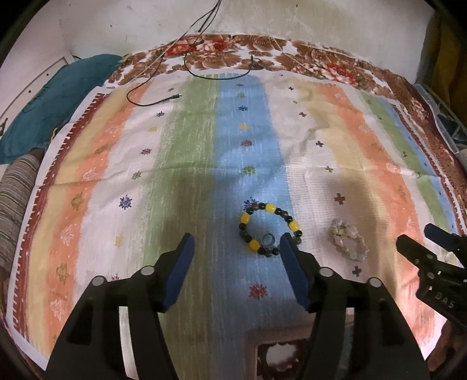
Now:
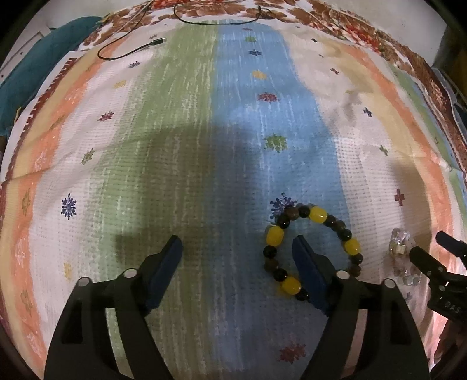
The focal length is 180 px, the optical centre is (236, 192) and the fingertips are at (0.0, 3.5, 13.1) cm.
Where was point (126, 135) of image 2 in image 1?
[163, 164]
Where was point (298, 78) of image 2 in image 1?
[271, 125]
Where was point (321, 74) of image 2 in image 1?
[289, 119]
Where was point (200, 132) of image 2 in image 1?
[206, 165]
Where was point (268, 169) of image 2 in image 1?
[244, 184]
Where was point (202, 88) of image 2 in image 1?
[207, 137]
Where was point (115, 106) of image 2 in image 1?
[151, 145]
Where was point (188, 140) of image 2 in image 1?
[200, 169]
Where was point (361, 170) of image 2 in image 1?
[305, 183]
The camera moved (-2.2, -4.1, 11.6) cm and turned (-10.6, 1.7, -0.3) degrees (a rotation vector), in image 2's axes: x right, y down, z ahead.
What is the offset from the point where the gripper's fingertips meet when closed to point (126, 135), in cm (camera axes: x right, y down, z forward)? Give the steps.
In image 1: (163, 164)
Lens distortion: too large to triangulate
Estimated depth ≈ 14.4 cm
Right of the camera ≈ -10.6 cm
Down from the camera ≈ -5.6 cm
Offset = (right, down, depth) - fingertips = (-10.6, -5.6, 14.4) - (0.0, 3.5, 13.1) = (-10.6, -9.1, 1.3) cm
Would closing now pinch that exact spot? no
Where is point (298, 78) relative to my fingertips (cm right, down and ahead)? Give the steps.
In image 1: (271, 125)
Lens distortion: too large to triangulate
Estimated depth ≈ 19.1 cm
Right of the camera ≈ 8.1 cm
Down from the camera ≈ -15.0 cm
Offset = (right, down, depth) - fingertips = (8.1, -15.0, 19.1) - (0.0, 3.5, 13.1) = (8.1, -18.5, 6.0) cm
Would closing now pinch that exact spot? no
